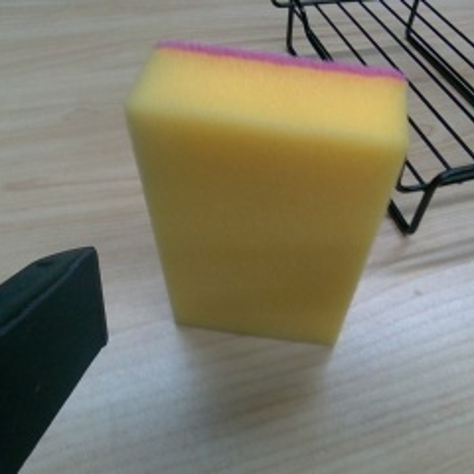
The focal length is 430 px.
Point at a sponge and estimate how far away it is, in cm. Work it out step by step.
Position in the image: (271, 186)
Opposite edges: (140, 177), (381, 211)
Span in pixels = sqrt((381 - 140)^2 + (211 - 177)^2) = 243 px
True span: about 6.7 cm
Depth = focal length * true span / span in pixels = 430 * 6.7 / 243 = 11.9 cm
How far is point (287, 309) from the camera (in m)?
0.162
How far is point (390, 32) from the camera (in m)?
0.359
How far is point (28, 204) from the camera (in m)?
0.219
